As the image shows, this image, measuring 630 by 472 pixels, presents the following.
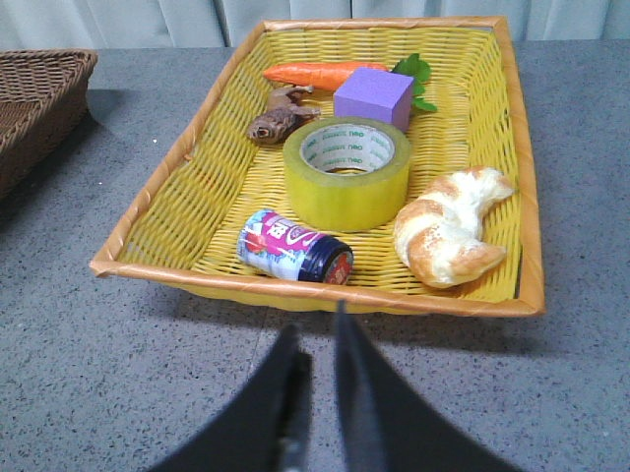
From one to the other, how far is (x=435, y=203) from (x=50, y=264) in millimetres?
333

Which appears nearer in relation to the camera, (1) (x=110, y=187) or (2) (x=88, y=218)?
(2) (x=88, y=218)

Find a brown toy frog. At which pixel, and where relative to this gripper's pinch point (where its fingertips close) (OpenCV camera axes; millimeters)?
[276, 118], offset (-40, -141, 382)

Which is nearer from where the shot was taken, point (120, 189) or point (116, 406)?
point (116, 406)

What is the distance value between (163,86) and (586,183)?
0.53 meters

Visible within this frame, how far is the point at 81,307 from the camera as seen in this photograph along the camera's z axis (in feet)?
1.28

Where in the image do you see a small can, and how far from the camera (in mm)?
(293,249), 343 mm

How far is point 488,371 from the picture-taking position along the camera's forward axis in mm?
320

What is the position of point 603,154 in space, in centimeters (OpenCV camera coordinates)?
(28.3, -6.8, 47.4)

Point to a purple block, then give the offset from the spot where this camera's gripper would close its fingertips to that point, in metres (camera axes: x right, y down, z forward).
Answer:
(373, 95), offset (0.055, -0.152, 0.338)

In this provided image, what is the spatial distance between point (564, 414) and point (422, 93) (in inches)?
14.44

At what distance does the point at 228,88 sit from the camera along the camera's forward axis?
0.51 metres

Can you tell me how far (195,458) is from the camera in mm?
64

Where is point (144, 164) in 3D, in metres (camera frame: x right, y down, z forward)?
(-0.183, -0.066, 0.532)

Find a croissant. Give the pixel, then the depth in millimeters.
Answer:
(448, 230), 331 millimeters

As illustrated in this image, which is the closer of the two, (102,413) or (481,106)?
(102,413)

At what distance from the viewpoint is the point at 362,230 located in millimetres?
417

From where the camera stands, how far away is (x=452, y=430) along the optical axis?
70 mm

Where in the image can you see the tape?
(347, 173)

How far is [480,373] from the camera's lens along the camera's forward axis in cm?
31.9

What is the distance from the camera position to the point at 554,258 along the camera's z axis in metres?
0.39

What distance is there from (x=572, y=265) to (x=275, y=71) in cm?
35.9

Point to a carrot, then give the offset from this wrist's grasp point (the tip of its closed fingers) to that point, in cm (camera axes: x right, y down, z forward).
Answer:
(316, 72), offset (0.2, -20.0, 42.0)
